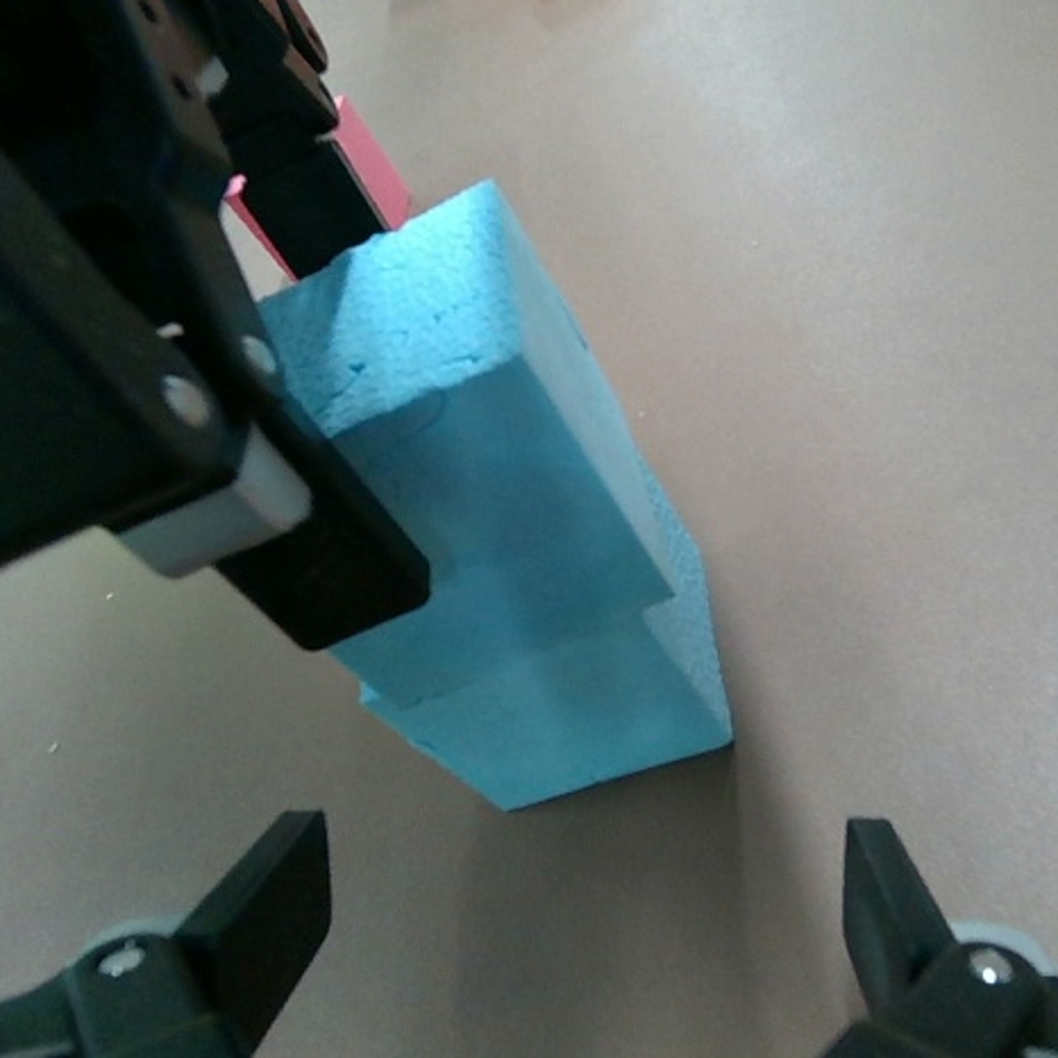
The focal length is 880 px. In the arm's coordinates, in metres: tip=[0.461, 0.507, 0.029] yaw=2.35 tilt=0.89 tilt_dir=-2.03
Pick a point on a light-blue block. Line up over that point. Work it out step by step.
Light-blue block: pixel (432, 348)
Going straight down, the gripper lands at: (594, 836)
Error right in the image ~ 0.012 m (measured parallel to the ground, though from here the point appears left of the landing spot)
Error up in the image ~ 0.040 m
Image right, in the arm's axes = (cos(yaw), sin(yaw)) = (cos(2.35), sin(2.35)) = (-0.703, 0.711)
Image up, in the arm's axes = (-sin(yaw), cos(yaw)) = (-0.711, -0.703)
Move = error right * image right + error up * image up = 0.012 * (-0.703, 0.711) + 0.040 * (-0.711, -0.703) = (-0.037, -0.020) m
Goal = tip + move = (0.461, 0.507) + (-0.037, -0.020) = (0.424, 0.487) m
Distance to move = sqrt((-0.037)**2 + (-0.020)**2) = 0.042 m
Already lined up (within 0.02 m)? 0.042 >= 0.02, so no
